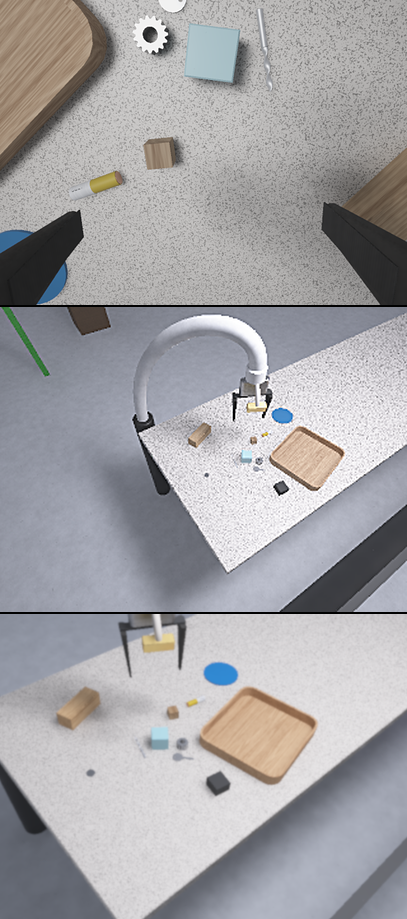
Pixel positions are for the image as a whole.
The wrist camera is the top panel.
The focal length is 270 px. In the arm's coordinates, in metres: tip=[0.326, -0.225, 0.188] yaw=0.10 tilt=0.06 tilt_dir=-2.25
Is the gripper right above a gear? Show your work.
Gear: pixel (144, 32)
Spot straight below the gripper: (206, 142)
Error right in the image ~ -0.050 m
Error up in the image ~ 0.096 m
Image right, in the arm's axes = (cos(yaw), sin(yaw)) = (cos(0.10), sin(0.10)) = (0.995, 0.100)
Image up, in the arm's axes = (-sin(yaw), cos(yaw)) = (-0.100, 0.995)
Move = error right * image right + error up * image up = -0.050 * (0.995, 0.100) + 0.096 * (-0.100, 0.995) = (-0.059, 0.091) m
Target = tip + move = (0.326, -0.225) + (-0.059, 0.091) = (0.267, -0.134) m
Distance to move = sqrt((-0.059)**2 + 0.091**2) = 0.108 m
Lined up (within 0.02 m)? 0.108 >= 0.02, so no
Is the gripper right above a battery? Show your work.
Battery: pixel (95, 185)
Spot straight below the gripper: (206, 142)
Error right in the image ~ -0.107 m
Error up in the image ~ -0.037 m
Image right, in the arm's axes = (cos(yaw), sin(yaw)) = (cos(0.10), sin(0.10)) = (0.995, 0.100)
Image up, in the arm's axes = (-sin(yaw), cos(yaw)) = (-0.100, 0.995)
Move = error right * image right + error up * image up = -0.107 * (0.995, 0.100) + (-0.037) * (-0.100, 0.995) = (-0.103, -0.048) m
Target = tip + move = (0.326, -0.225) + (-0.103, -0.048) = (0.223, -0.273) m
Distance to move = sqrt((-0.103)**2 + (-0.048)**2) = 0.114 m
Lined up (within 0.02 m)? 0.114 >= 0.02, so no
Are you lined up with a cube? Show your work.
Cube: pixel (159, 153)
Spot straight below the gripper: (206, 142)
Error right in the image ~ -0.042 m
Error up in the image ~ -0.005 m
Image right, in the arm's axes = (cos(yaw), sin(yaw)) = (cos(0.10), sin(0.10)) = (0.995, 0.100)
Image up, in the arm's axes = (-sin(yaw), cos(yaw)) = (-0.100, 0.995)
Move = error right * image right + error up * image up = -0.042 * (0.995, 0.100) + (-0.005) * (-0.100, 0.995) = (-0.041, -0.009) m
Target = tip + move = (0.326, -0.225) + (-0.041, -0.009) = (0.285, -0.234) m
Distance to move = sqrt((-0.041)**2 + (-0.009)**2) = 0.042 m
Lined up (within 0.02 m)? 0.042 >= 0.02, so no
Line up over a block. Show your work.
Block: pixel (211, 53)
Spot straight below the gripper: (206, 142)
Error right in the image ~ 0.006 m
Error up in the image ~ 0.076 m
Image right, in the arm's axes = (cos(yaw), sin(yaw)) = (cos(0.10), sin(0.10)) = (0.995, 0.100)
Image up, in the arm's axes = (-sin(yaw), cos(yaw)) = (-0.100, 0.995)
Move = error right * image right + error up * image up = 0.006 * (0.995, 0.100) + 0.076 * (-0.100, 0.995) = (-0.002, 0.076) m
Target = tip + move = (0.326, -0.225) + (-0.002, 0.076) = (0.324, -0.149) m
Distance to move = sqrt((-0.002)**2 + 0.076**2) = 0.076 m
Lined up to begin with (within 0.02 m)? 0.076 >= 0.02, so no
